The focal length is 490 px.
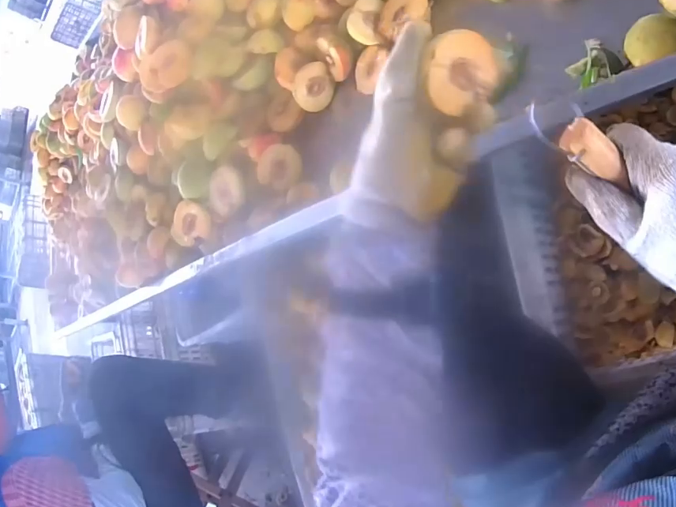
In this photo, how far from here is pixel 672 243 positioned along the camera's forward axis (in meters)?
0.216

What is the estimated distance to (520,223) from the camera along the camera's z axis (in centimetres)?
51.9

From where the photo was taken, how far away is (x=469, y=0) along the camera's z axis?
1.488ft

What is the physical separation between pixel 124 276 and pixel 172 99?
338 millimetres

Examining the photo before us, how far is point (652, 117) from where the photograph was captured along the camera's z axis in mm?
526

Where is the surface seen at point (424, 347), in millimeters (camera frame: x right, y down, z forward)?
(57, 65, 327)

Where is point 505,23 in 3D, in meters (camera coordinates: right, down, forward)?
(0.155, -0.226, 0.418)

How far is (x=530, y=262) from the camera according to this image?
52.2 centimetres

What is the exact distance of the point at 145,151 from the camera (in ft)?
2.351

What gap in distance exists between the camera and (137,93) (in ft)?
2.316

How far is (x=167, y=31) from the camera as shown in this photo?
600 mm

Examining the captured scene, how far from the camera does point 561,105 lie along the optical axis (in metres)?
0.369

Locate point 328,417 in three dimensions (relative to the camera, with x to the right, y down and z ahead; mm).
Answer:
(-14, 114, 332)
